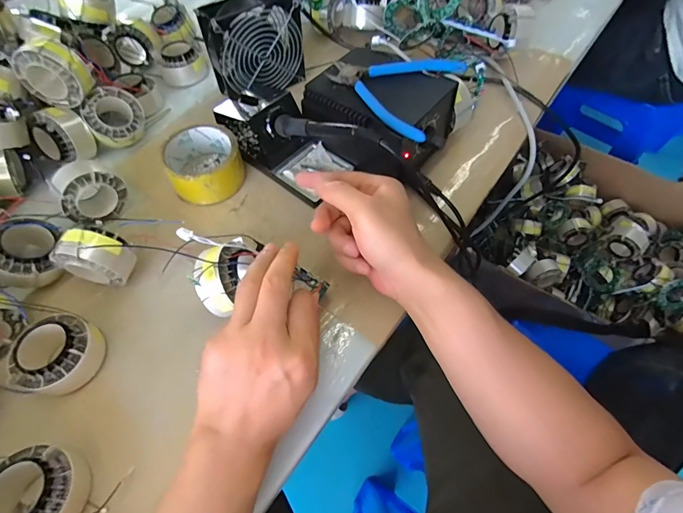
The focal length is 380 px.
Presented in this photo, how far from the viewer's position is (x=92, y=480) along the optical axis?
1.000 feet

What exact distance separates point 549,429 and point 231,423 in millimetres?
257

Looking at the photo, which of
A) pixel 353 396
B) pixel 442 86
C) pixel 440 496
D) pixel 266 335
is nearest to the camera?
pixel 266 335

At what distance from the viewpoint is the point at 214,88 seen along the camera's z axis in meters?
0.546

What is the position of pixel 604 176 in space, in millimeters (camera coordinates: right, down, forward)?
(672, -204, 966)

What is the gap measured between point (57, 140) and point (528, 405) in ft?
1.840

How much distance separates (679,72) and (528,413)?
0.958 meters

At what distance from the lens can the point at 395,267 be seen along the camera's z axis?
1.036 ft

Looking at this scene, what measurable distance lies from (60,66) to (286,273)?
13.87 inches

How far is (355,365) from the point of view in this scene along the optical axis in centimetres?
35.2

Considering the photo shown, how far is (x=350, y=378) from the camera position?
348 millimetres

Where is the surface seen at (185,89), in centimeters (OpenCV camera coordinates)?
(-23.1, -24.7, 55.8)

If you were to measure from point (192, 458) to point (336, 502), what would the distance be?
2.597 ft

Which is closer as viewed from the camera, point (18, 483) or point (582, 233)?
point (18, 483)

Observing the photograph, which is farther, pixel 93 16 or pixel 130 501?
pixel 93 16

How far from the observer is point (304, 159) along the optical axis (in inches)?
17.87

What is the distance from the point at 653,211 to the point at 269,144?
100.6 cm

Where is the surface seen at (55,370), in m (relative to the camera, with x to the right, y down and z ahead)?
(-0.240, 0.096, 0.318)

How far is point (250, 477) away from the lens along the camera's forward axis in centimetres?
26.8

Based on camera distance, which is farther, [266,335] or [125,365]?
[125,365]

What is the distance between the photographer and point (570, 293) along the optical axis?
80.9 cm

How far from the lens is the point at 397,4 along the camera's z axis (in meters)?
0.543

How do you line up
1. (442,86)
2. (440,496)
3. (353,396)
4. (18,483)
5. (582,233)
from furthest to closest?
(353,396) → (582,233) → (440,496) → (442,86) → (18,483)
